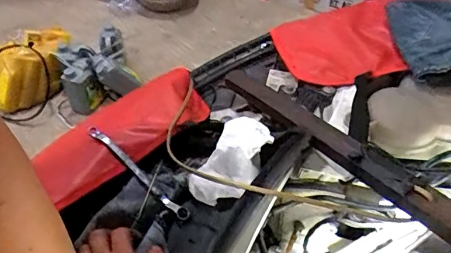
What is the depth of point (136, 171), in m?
0.518
